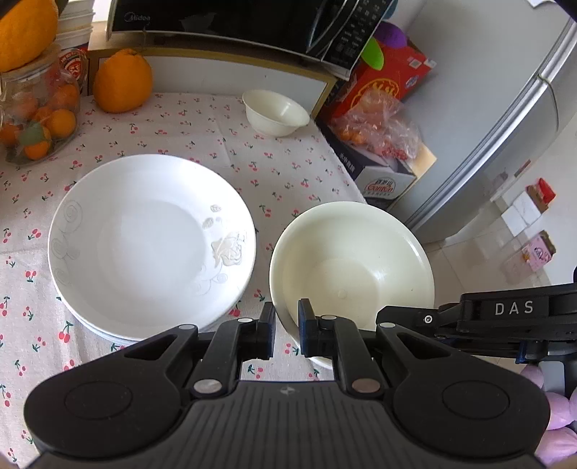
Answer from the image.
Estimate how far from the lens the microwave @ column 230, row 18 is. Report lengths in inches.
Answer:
roughly 11.4 inches
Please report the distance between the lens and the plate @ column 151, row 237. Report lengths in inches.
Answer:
roughly 8.7 inches
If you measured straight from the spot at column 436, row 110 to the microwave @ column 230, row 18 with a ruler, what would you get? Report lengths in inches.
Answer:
roughly 26.1 inches
